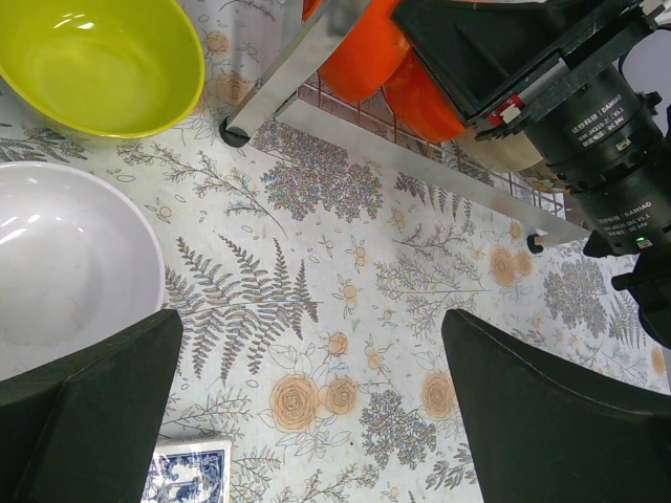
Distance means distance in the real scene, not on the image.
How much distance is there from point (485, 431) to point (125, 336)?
0.09 metres

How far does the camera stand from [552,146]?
0.27m

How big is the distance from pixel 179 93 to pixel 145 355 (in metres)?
0.21

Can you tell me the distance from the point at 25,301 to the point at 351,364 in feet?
0.74

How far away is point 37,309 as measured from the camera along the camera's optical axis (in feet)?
0.77

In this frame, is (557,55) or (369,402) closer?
(557,55)

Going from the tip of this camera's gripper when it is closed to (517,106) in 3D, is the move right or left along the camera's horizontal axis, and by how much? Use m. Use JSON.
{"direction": "right", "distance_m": 0.106}

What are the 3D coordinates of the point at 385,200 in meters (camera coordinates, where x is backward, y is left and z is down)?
(-0.414, -0.045, -0.046)

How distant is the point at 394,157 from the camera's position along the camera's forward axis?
412 millimetres

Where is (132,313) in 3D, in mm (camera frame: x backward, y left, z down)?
(-236, 108, 33)

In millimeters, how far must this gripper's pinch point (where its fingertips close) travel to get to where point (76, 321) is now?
167

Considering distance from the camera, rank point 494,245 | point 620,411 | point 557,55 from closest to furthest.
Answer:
point 620,411, point 557,55, point 494,245

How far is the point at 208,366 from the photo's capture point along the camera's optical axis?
11.40 inches

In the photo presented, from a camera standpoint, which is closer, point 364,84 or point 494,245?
point 364,84

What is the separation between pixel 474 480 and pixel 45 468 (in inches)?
16.24

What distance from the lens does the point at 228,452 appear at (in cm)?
26.7

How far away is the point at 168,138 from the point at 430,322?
269mm

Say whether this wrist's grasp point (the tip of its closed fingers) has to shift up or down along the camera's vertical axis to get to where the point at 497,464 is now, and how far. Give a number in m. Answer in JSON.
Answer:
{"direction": "down", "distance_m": 0.030}

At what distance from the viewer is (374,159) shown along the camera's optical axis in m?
0.42

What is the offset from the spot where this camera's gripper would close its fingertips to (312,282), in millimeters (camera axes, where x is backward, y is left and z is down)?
(-202, 11, 4)

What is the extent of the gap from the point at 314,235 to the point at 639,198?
0.21 metres

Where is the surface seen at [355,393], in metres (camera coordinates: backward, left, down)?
(-0.351, -0.016, 0.111)

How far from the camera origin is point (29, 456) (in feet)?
0.23

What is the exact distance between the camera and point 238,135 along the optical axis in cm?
33.1

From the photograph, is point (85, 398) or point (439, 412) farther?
point (439, 412)

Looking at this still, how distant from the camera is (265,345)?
31.6cm

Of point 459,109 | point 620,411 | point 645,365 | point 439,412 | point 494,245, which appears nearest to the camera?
point 620,411
